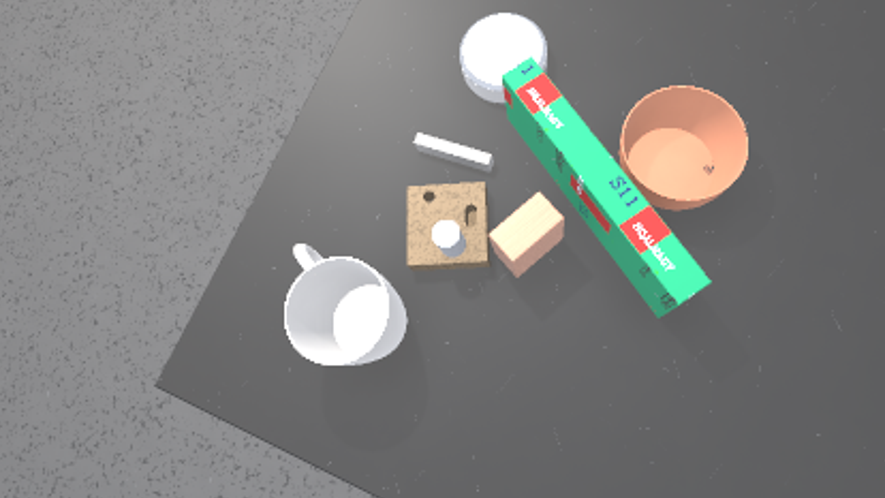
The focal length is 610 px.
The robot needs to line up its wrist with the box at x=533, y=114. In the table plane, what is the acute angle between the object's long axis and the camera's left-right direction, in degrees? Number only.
58
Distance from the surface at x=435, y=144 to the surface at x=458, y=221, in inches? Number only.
3.2
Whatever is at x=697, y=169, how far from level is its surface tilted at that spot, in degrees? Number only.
0
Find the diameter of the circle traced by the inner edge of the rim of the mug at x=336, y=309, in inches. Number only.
3.1
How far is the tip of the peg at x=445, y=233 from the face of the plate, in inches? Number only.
1.6
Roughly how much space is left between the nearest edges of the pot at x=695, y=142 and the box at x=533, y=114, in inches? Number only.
0.5
